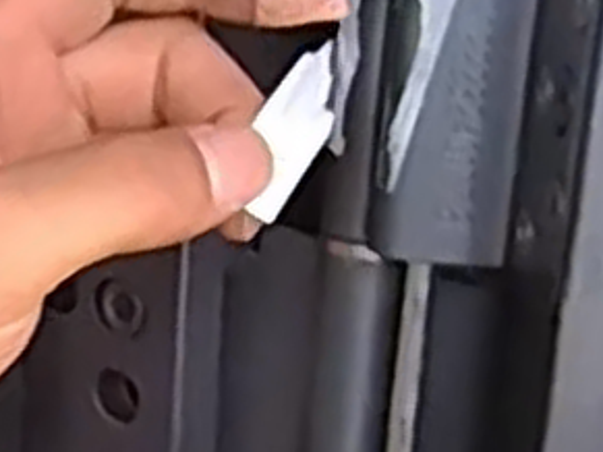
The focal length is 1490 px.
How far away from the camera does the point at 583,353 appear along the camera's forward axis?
294mm

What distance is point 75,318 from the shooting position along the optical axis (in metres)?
0.392

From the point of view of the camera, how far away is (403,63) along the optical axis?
0.335m

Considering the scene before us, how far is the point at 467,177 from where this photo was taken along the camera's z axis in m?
0.340

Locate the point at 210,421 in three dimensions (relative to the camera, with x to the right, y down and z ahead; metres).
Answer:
(-0.024, 0.052, 0.391)

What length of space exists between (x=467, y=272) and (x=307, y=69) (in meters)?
0.060

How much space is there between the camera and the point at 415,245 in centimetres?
34.2

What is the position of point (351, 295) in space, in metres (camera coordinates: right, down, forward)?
(0.012, 0.017, 0.364)

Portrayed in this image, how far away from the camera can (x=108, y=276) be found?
15.13 inches

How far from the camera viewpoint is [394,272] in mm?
359

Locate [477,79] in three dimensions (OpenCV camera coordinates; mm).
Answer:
(38, -32, 335)

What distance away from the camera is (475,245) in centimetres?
34.4

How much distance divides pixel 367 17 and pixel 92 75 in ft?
0.216

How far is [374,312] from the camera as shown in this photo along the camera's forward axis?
1.193 ft

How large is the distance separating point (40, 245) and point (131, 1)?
0.253 ft

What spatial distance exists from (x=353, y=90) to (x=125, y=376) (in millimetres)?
100
